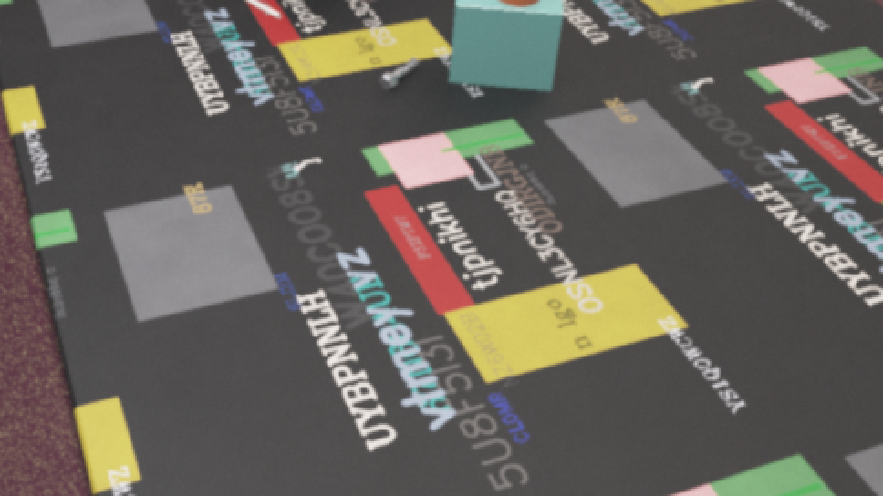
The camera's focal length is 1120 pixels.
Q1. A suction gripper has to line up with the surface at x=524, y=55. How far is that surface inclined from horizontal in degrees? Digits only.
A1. 90

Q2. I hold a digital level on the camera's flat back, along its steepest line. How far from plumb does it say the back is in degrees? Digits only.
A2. 41

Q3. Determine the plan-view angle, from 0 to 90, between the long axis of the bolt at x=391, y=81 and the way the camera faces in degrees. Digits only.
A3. 29

